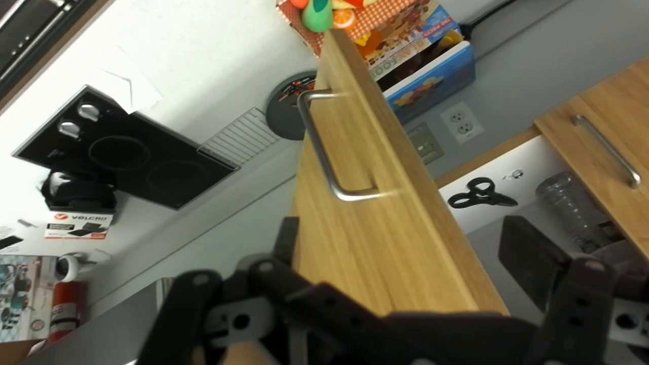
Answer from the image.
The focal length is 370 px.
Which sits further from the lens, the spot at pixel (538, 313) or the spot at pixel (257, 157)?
The spot at pixel (257, 157).
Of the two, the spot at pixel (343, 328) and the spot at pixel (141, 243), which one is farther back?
The spot at pixel (141, 243).
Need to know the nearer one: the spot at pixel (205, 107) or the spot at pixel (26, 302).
The spot at pixel (205, 107).
